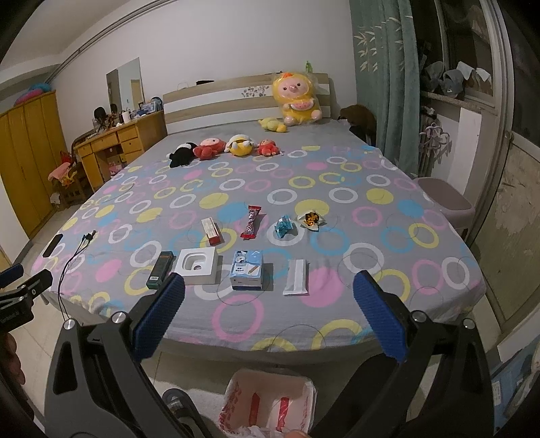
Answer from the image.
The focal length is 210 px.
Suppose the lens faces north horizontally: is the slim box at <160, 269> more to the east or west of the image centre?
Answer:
west
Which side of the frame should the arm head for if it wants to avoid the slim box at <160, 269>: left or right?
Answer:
right
